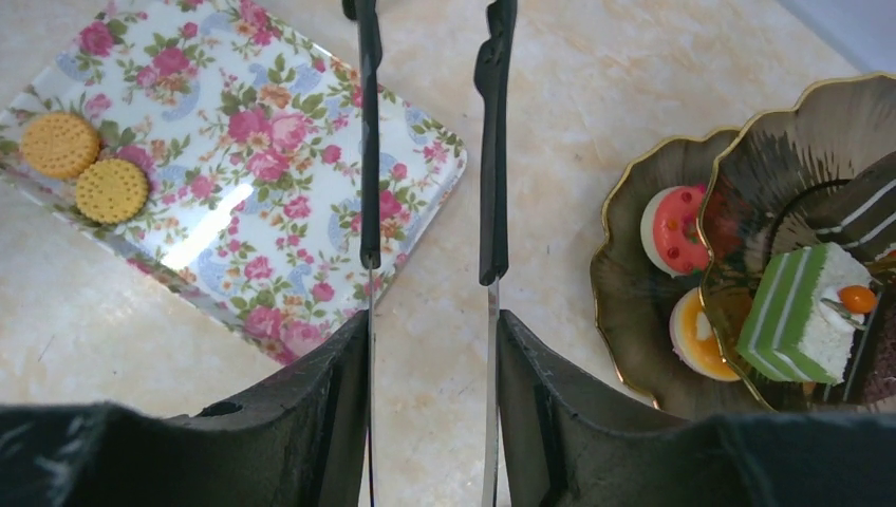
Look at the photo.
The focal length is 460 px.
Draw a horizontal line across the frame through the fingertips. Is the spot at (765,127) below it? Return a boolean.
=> false
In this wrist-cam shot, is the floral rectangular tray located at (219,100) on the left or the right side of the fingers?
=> left
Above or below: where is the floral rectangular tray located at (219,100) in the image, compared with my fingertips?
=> above
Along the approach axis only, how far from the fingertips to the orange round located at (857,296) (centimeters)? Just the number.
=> 4.0
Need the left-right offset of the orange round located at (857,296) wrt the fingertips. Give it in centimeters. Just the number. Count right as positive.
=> 19.3
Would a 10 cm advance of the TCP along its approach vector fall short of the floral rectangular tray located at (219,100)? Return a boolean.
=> true
